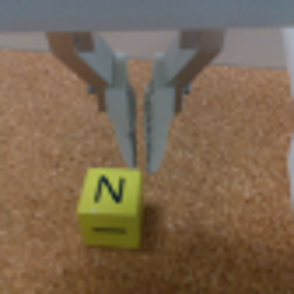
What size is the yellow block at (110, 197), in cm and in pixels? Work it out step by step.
Actual size ~ 4.4 cm
Edge pixels: (110, 169), (110, 243)
Size in the image = 243 - 169 = 74 px
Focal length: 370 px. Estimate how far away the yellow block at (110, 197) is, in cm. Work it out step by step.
Distance from the camera = focal length * actual size / size in the image = 370 * 4.4 / 74 = 22.0 cm
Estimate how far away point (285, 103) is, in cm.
32.8
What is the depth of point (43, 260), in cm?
22.3
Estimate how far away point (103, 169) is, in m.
0.229
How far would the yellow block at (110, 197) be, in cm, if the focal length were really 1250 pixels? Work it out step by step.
Distance from the camera = focal length * actual size / size in the image = 1250 * 4.4 / 74 = 74.3 cm
